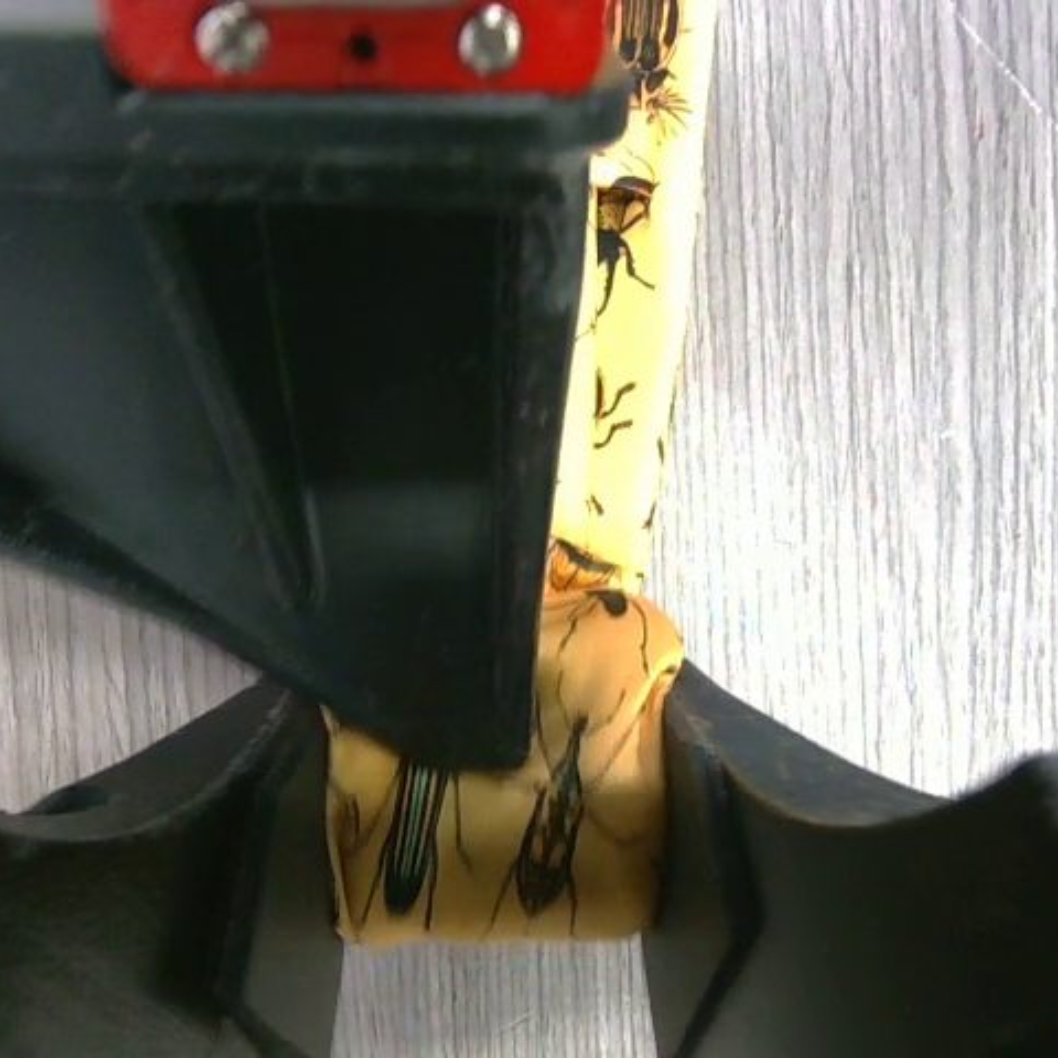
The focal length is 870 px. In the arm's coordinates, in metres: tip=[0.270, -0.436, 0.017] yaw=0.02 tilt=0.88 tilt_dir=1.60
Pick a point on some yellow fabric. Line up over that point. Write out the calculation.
Yellow fabric: pixel (545, 849)
Where the gripper would land: (492, 638)
Error right in the image ≈ 0.008 m
Error up in the image ≈ -0.019 m
Image right, in the arm's axes = (cos(yaw), sin(yaw)) = (cos(0.02), sin(0.02)) = (1.000, 0.020)
Image up, in the arm's axes = (-sin(yaw), cos(yaw)) = (-0.020, 1.000)
Move = error right × image right + error up × image up = 0.008 × (1.000, 0.020) + (-0.019) × (-0.020, 1.000) = (0.008, -0.019) m
New position = tip + move = (0.270, -0.436) + (0.008, -0.019) = (0.278, -0.455) m
Distance to move = √(0.008² + (-0.019)²) = 0.021 m
Lined up to begin with (within 0.02 m)? 0.021 ≥ 0.02, so no
